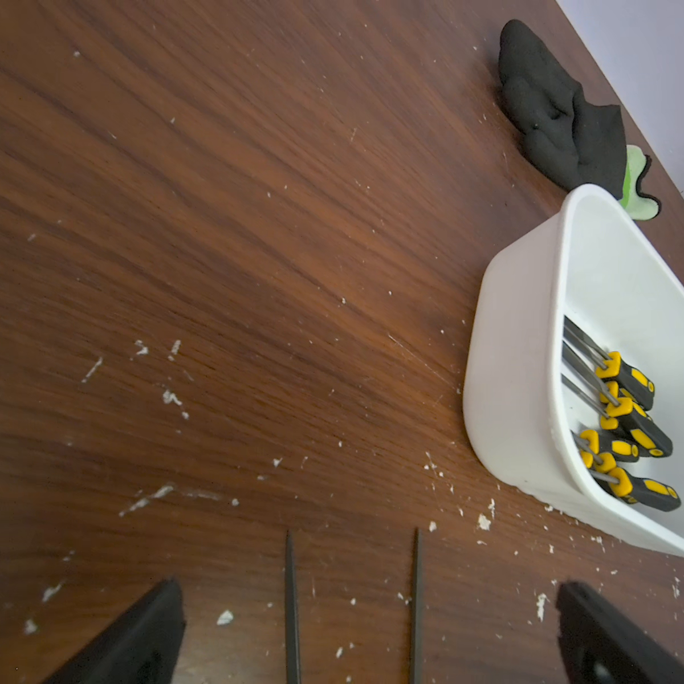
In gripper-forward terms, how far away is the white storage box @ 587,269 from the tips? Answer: The approach depth from the fingertips to the white storage box @ 587,269 is about 19.7 cm.
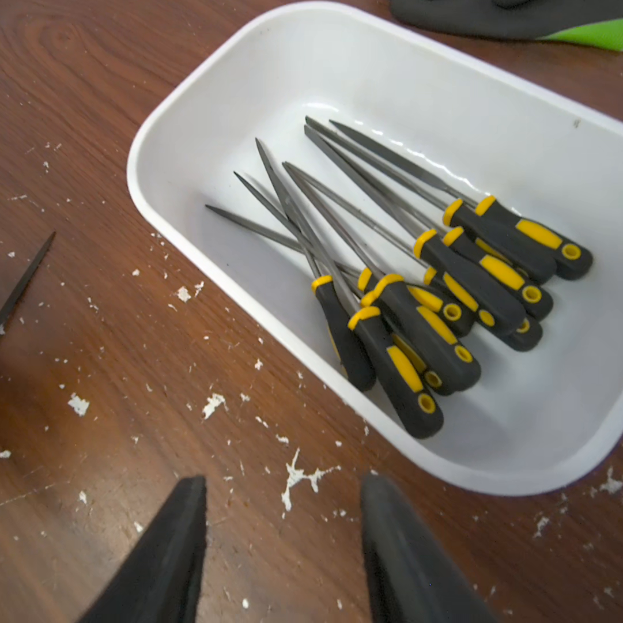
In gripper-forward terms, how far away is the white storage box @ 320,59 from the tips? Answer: The approach depth from the fingertips to the white storage box @ 320,59 is about 22.1 cm.
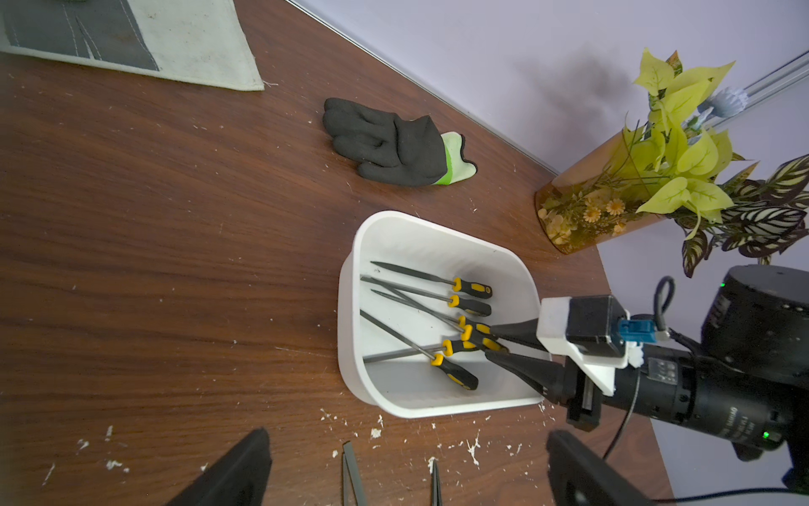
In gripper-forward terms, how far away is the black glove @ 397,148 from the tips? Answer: The approach depth from the fingertips to the black glove @ 397,148 is about 33.8 cm.
